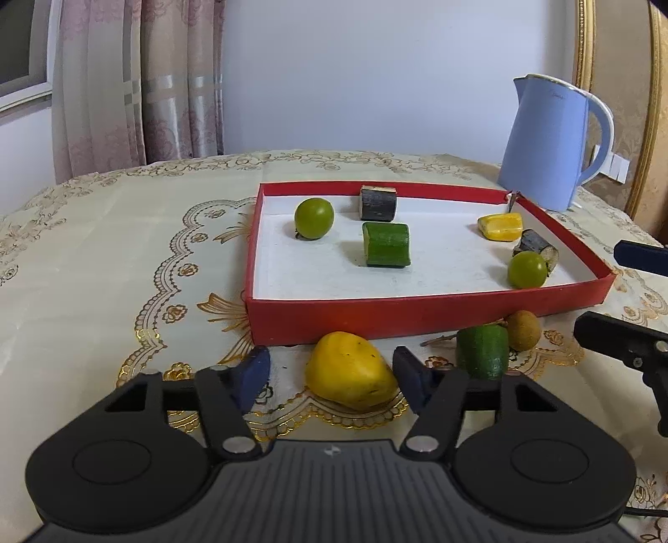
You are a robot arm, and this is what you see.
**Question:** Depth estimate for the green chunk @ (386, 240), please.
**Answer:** roughly 22.4 centimeters

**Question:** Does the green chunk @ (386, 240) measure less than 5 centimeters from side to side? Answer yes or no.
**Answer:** yes

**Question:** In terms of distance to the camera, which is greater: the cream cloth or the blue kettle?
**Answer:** the blue kettle

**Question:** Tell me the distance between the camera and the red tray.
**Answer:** roughly 15.8 centimeters

